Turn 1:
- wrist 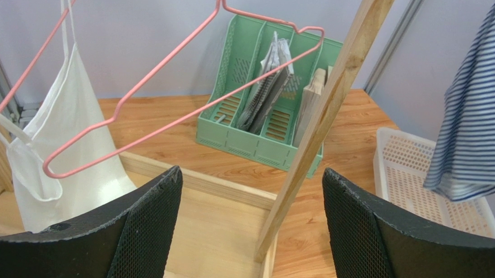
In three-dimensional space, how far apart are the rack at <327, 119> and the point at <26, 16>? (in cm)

A string stretched from the rack at <327, 119> to the point at <26, 16> would measure 72.1 centimeters.

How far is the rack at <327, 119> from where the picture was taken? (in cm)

The rack at <327, 119> lies at roughly 33.1 centimeters from the camera.

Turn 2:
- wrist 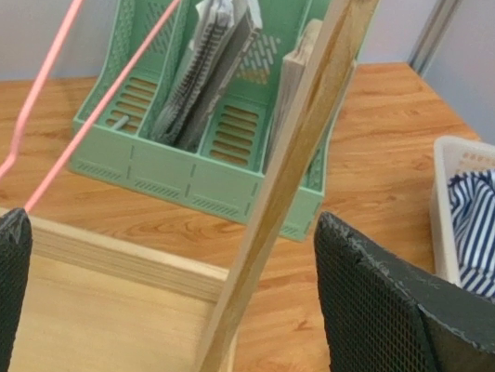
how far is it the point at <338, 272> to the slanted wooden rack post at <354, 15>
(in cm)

Measured in 3D, the distance from the point at <338, 272> to the slanted wooden rack post at <354, 15> is 21.9 centimeters.

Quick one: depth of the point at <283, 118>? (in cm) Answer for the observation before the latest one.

The point at <283, 118> has a depth from the camera of 93.5 centimeters.

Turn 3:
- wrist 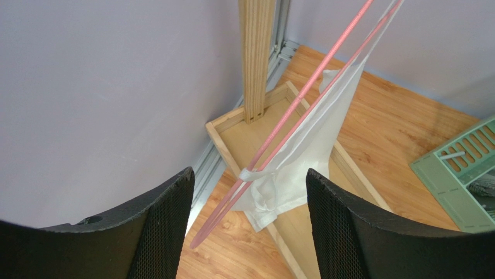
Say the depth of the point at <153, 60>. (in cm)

The scene depth at the point at <153, 60> is 32.0 centimeters.

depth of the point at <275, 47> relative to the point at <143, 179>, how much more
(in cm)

The front-to-back separation from the point at <143, 179> back to the point at <275, 47> is 31.5 centimeters.

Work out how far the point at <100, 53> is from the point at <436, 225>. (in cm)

The vector from the point at <100, 53> to the point at <436, 225> has a length of 69.3 centimeters.

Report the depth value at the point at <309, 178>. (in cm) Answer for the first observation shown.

The point at <309, 178> lies at roughly 78.0 centimeters from the camera.

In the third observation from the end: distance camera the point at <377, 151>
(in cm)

The camera is separated from the point at <377, 151> by 75.3 centimeters.

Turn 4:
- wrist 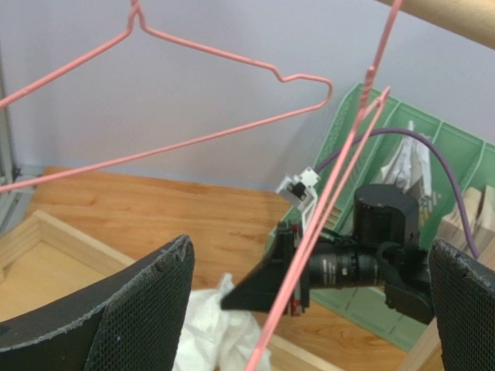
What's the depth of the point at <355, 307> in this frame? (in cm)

The point at <355, 307> is at a depth of 72.7 centimeters.

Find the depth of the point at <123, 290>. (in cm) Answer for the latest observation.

The distance between the lens and the point at <123, 290> is 10.2 centimeters.

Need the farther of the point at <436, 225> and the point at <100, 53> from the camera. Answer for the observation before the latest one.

In terms of distance to the camera, between the point at <436, 225> and the point at <100, 53> the larger belongs to the point at <436, 225>.

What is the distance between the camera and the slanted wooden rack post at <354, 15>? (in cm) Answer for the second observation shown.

The slanted wooden rack post at <354, 15> has a depth from the camera of 31.9 centimeters.

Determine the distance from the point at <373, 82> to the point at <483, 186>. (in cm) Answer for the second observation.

The point at <373, 82> and the point at <483, 186> sit about 40.9 centimeters from each other.

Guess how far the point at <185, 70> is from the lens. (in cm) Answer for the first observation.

The point at <185, 70> appears at a camera distance of 88.3 centimeters.

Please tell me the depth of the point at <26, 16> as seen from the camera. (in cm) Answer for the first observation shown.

The distance between the lens and the point at <26, 16> is 66.1 centimeters.

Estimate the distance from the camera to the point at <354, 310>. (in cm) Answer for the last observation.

From where the picture was taken, the point at <354, 310> is about 73.1 centimeters away.

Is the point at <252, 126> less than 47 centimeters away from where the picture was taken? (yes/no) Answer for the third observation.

no

